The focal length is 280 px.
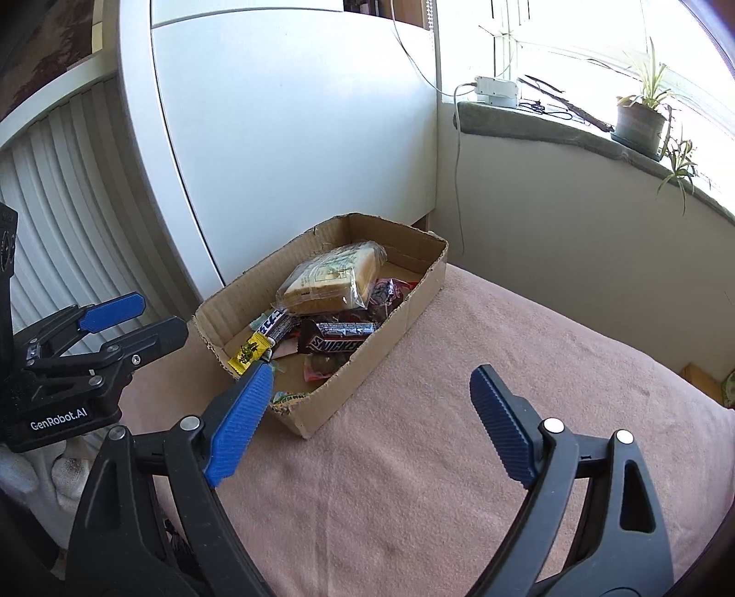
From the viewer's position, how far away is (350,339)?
25.2 cm

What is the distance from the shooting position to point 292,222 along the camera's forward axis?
0.440 metres

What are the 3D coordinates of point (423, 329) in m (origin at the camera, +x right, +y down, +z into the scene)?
(0.061, 0.043, 0.306)

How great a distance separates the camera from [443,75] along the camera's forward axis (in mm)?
549

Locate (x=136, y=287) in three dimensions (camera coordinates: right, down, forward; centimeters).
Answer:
(-40.1, -0.4, 36.7)

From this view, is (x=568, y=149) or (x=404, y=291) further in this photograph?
(x=568, y=149)

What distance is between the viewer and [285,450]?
8.23 inches

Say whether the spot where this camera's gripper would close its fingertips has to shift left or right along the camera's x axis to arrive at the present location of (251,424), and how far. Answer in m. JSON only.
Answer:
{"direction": "left", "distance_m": 0.041}

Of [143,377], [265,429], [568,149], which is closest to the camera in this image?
[265,429]

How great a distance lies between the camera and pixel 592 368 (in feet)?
0.768

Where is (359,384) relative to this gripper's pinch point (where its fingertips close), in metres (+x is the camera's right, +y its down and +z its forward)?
(-0.009, 0.050, 0.122)

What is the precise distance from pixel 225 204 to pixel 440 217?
0.612 m

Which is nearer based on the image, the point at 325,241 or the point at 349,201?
the point at 325,241

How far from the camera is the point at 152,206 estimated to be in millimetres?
254

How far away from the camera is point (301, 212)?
44.4 centimetres

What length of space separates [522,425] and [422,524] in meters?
0.163

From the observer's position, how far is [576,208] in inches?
19.78

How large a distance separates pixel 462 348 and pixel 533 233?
49.9cm

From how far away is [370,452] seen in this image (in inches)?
8.17

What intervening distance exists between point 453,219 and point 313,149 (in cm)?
48.5

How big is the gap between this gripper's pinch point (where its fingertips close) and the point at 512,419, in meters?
0.072

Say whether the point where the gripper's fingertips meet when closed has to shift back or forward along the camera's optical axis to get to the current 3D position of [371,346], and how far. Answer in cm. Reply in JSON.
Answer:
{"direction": "forward", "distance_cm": 9.9}

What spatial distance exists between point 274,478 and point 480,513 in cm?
16.9

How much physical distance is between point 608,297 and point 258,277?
77.4 cm

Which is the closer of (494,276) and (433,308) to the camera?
(433,308)

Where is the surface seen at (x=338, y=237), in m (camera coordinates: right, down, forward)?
(-0.044, -0.077, 0.405)

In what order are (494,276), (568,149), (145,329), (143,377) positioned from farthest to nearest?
(494,276) → (568,149) → (143,377) → (145,329)
